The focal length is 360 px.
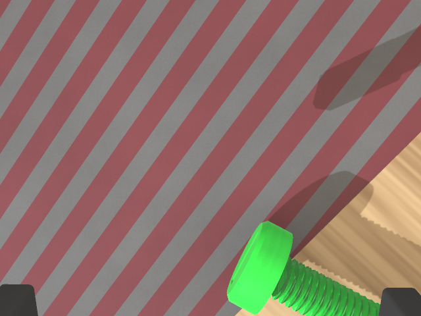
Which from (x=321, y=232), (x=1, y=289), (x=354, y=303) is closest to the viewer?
(x=1, y=289)

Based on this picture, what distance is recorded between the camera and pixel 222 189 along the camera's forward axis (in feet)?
0.574

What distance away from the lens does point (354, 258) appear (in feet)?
0.550

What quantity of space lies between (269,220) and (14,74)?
152mm

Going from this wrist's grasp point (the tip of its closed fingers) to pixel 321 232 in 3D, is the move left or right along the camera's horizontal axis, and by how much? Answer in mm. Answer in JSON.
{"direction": "right", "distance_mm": 54}

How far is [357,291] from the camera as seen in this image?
0.552 ft

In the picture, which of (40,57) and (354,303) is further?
(40,57)

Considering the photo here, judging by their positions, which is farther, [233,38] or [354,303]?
[233,38]

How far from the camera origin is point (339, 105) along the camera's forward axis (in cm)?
16.5

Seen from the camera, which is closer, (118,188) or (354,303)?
(354,303)

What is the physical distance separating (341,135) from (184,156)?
7.6 centimetres

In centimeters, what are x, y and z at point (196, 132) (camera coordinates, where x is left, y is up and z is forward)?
(0.7, 1.2, 17.5)

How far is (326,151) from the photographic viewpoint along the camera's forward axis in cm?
16.7

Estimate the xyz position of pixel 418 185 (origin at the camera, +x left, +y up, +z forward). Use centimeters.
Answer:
(-9.5, -1.3, 16.2)

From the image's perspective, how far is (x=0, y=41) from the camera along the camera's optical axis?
0.614ft

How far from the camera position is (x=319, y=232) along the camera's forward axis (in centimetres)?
16.9

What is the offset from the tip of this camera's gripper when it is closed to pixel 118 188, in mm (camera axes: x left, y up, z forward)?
(47, 26, 82)

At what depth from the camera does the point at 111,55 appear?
0.179 m

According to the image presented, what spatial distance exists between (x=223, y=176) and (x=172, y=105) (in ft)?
0.141

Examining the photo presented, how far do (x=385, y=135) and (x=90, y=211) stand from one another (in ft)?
0.491

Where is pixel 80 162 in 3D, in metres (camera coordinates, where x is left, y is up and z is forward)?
(0.067, -0.002, 0.185)

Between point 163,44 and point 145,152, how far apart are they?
5.4 cm

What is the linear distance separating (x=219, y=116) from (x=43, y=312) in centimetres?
14.2

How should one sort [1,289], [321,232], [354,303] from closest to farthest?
[1,289]
[354,303]
[321,232]

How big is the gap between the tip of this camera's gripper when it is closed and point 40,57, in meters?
0.153

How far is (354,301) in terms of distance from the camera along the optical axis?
0.145 metres
